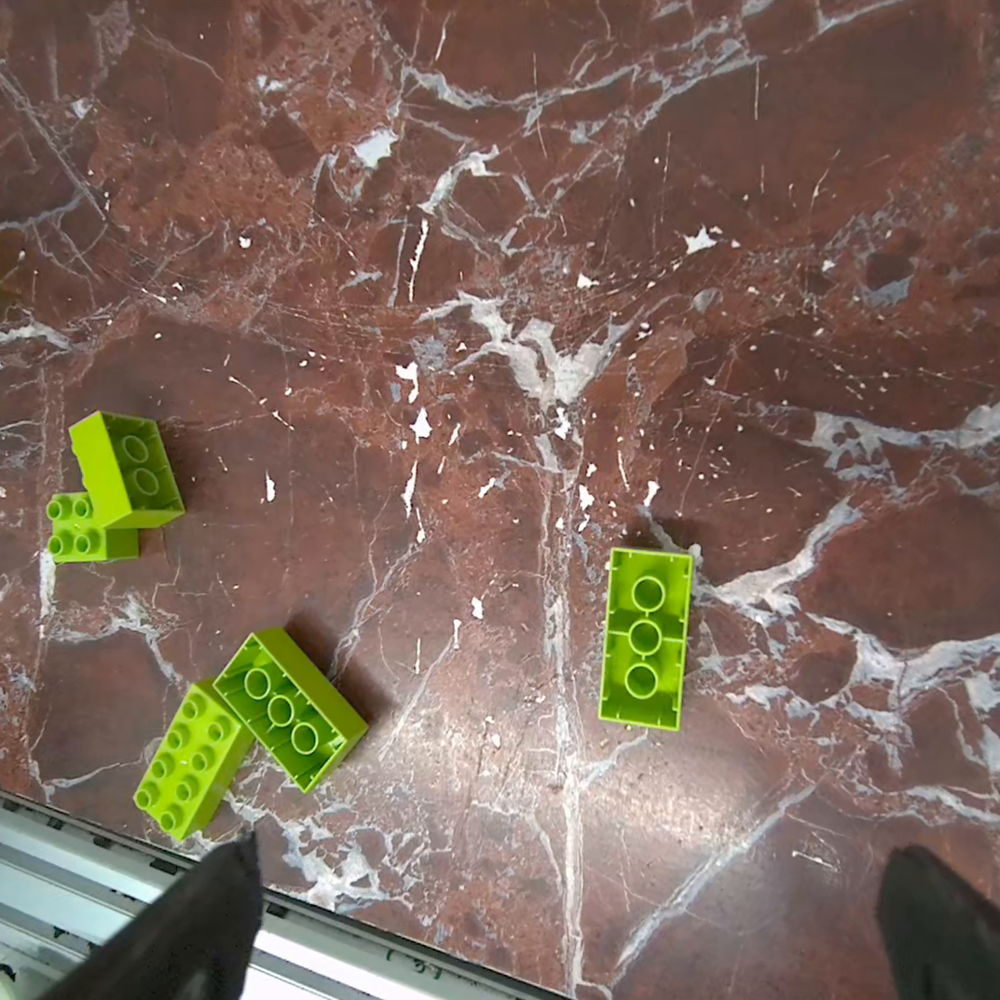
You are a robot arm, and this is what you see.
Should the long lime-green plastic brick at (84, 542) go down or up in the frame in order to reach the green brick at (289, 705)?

Down.

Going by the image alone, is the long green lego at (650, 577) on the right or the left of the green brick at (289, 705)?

Right.

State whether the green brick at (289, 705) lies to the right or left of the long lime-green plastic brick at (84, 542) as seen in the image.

Right.

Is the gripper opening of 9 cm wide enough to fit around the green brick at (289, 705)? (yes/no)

Yes.

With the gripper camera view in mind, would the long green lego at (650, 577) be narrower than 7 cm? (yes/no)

Yes.

